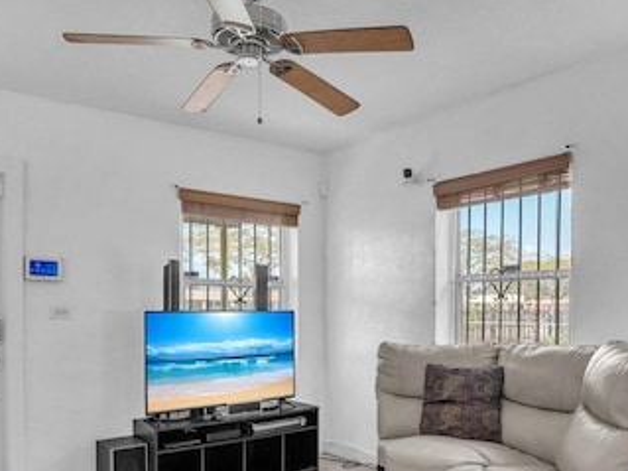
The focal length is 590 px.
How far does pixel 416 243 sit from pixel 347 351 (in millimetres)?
1134

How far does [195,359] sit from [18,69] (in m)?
1.97

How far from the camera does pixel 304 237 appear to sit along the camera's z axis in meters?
5.05

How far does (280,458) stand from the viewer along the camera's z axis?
4177mm

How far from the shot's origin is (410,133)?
14.5 ft

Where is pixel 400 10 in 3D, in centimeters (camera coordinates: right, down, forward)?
(40, -98, 277)

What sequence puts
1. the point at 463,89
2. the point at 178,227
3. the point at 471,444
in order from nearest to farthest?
the point at 471,444 → the point at 463,89 → the point at 178,227

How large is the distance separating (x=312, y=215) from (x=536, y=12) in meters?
2.70

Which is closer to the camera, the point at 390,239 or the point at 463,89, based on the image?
the point at 463,89

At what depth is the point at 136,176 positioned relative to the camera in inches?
173

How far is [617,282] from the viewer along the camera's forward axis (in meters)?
3.05

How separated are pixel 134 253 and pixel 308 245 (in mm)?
1427

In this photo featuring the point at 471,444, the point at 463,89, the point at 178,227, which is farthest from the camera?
the point at 178,227

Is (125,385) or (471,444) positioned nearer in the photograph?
(471,444)

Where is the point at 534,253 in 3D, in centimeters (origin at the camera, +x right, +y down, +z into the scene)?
(139, 12, 364)

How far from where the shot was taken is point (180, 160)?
4.56 metres

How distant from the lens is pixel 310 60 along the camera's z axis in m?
3.36

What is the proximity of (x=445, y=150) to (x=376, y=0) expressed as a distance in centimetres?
163

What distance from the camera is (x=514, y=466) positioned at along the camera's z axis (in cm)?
266

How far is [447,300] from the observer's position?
13.6 ft

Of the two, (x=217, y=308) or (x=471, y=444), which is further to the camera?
(x=217, y=308)

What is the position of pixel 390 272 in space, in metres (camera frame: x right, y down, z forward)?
(0.60, 0.30, 4.48)

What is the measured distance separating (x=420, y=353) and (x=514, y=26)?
182 centimetres
